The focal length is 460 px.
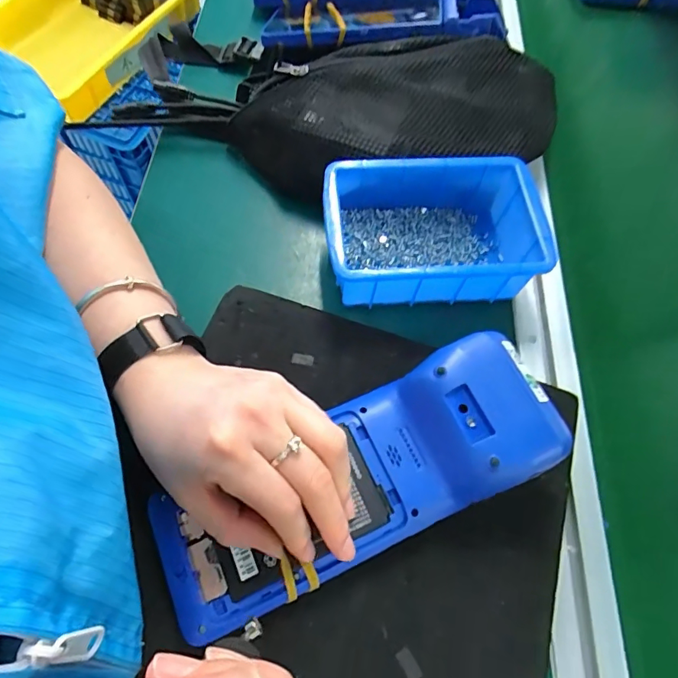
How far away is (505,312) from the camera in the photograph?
0.350 metres

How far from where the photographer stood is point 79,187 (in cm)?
29.1

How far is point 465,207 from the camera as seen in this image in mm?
367

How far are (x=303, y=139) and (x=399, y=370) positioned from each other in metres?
0.189

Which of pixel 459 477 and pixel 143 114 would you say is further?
pixel 143 114

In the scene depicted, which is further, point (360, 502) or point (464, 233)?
point (464, 233)

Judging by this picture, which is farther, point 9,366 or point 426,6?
point 426,6

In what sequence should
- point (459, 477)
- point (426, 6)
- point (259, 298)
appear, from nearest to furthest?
point (459, 477), point (259, 298), point (426, 6)

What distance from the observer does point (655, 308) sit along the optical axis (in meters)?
1.248

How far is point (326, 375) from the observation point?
1.004ft

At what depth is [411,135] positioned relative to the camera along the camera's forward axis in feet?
1.117

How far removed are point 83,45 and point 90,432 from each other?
3.629ft

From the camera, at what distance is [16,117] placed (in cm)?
27.2

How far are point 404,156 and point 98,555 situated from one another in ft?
0.992

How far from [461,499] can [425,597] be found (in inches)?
2.22

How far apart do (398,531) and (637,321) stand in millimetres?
1339

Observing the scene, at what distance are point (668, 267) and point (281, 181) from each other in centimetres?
124.2

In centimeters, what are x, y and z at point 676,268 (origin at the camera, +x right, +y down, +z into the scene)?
(86.4, -18.3, 119.3)

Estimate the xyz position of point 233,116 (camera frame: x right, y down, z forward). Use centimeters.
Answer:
(-8.8, -18.7, 38.0)

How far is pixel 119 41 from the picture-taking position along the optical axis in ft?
3.067

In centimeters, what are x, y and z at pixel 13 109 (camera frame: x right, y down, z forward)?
(-19.7, -13.9, 27.2)

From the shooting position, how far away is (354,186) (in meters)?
0.339

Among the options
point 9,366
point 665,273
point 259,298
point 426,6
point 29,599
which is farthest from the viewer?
point 665,273
